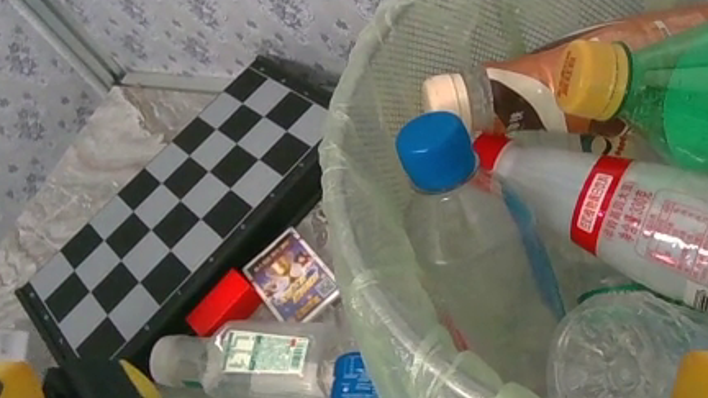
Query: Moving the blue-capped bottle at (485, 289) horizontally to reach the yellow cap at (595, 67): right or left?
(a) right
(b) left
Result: a
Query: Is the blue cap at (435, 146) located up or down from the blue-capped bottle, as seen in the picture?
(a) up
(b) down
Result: a
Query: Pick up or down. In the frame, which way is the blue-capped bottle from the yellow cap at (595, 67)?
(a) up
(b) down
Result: b
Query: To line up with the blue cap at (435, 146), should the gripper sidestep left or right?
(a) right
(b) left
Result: a
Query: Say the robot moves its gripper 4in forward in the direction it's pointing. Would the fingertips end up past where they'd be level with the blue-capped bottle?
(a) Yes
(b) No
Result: b
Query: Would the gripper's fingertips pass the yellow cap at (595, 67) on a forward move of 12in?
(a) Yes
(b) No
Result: a
